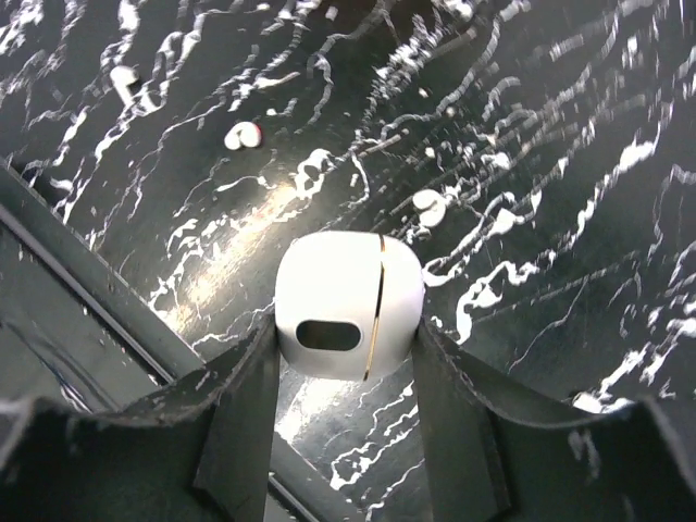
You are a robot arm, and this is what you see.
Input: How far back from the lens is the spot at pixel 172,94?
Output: 36.6 cm
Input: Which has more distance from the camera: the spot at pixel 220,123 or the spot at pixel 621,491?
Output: The spot at pixel 220,123
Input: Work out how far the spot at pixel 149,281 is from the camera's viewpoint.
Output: 37.0 cm
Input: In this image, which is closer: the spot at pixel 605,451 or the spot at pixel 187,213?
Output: The spot at pixel 605,451
